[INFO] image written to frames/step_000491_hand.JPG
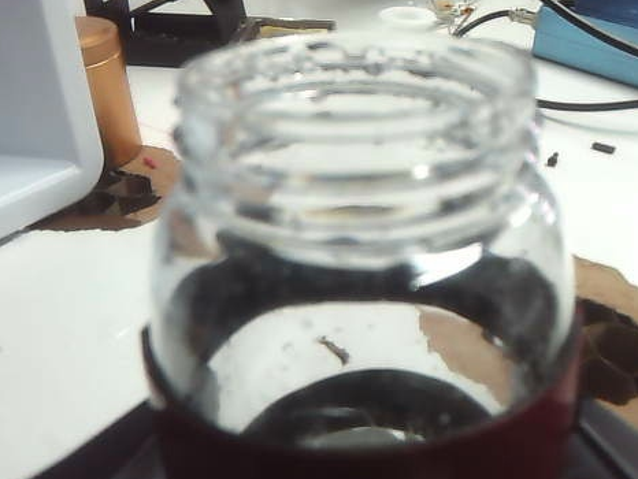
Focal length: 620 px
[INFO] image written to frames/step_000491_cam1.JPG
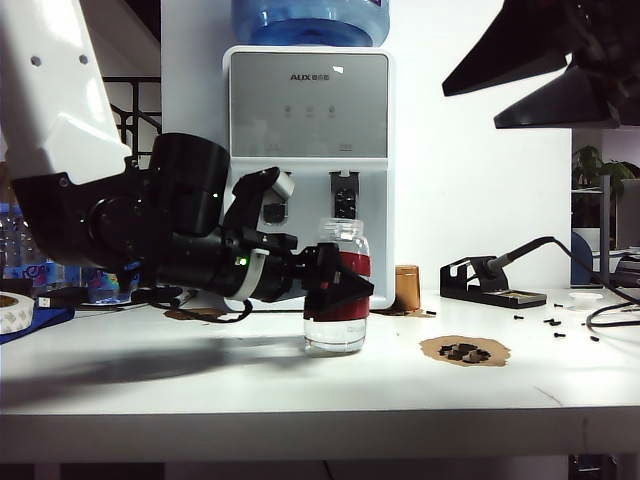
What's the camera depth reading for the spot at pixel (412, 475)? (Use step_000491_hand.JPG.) 76 mm
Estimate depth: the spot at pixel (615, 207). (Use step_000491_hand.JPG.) 297 mm
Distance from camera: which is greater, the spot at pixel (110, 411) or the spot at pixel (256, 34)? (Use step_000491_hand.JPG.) The spot at pixel (256, 34)
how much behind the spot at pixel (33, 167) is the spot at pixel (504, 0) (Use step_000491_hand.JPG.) 261 mm
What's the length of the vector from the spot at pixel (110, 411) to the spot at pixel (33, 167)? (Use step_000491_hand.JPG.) 134 mm
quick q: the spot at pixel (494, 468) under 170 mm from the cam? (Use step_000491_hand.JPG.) Yep
